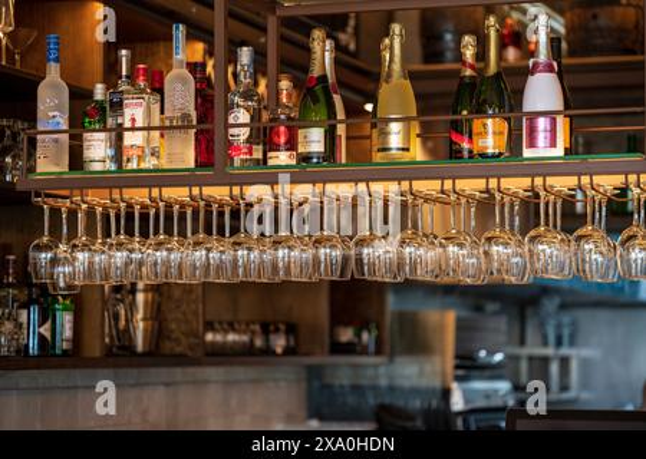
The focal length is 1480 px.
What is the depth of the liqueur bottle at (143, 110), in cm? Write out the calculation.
Endpoints: (142, 64), (140, 169)
Physical span ≈ 23.3 cm
Span in pixels = √((142 − 140)² + (169 − 64)²) = 105 px
Depth = focal length × physical span / span in pixels = 1480 × 23.3 / 105 = 328.4 cm
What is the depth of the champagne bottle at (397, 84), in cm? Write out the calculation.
Endpoints: (395, 22), (395, 161)
Physical span ≈ 31.1 cm
Span in pixels = 161 − 22 = 139 px
Depth = focal length × physical span / span in pixels = 1480 × 31.1 / 139 = 331.1 cm
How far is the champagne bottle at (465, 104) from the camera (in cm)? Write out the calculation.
Endpoints: (468, 33), (459, 159)
Physical span ≈ 28.4 cm
Span in pixels = √((468 − 459)² + (159 − 33)²) = 126 px
Depth = focal length × physical span / span in pixels = 1480 × 28.4 / 126 = 333.6 cm
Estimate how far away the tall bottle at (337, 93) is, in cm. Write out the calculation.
Endpoints: (330, 38), (343, 163)
Physical span ≈ 29.0 cm
Span in pixels = √((343 − 330)² + (163 − 38)²) = 126 px
Depth = focal length × physical span / span in pixels = 1480 × 29.0 / 126 = 340.6 cm
